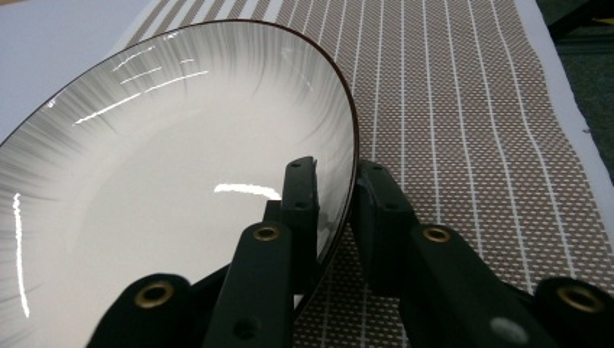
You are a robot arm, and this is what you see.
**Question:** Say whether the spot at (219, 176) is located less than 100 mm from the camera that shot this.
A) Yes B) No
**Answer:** B

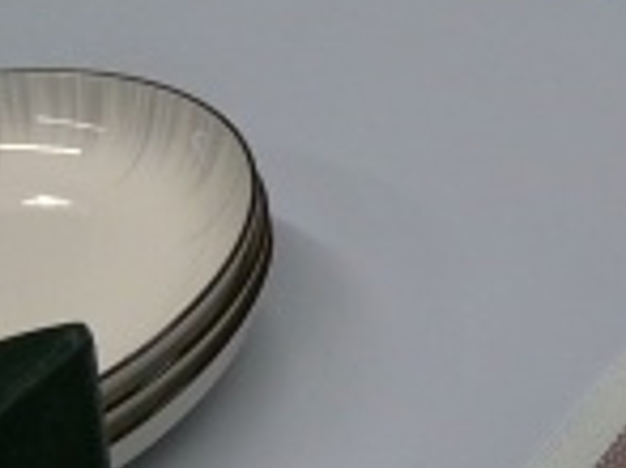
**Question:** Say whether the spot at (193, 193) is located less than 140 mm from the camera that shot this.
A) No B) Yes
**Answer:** A

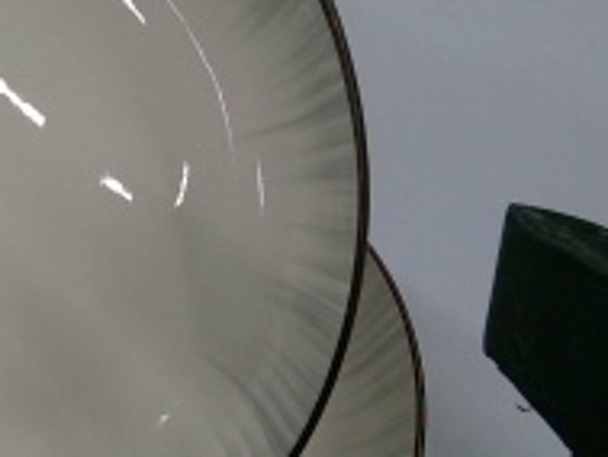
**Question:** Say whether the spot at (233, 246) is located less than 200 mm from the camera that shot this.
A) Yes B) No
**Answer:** A

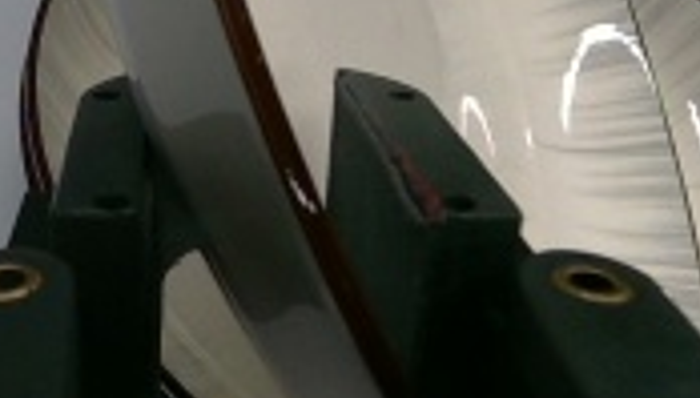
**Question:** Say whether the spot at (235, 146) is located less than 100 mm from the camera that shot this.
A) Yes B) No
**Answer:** A

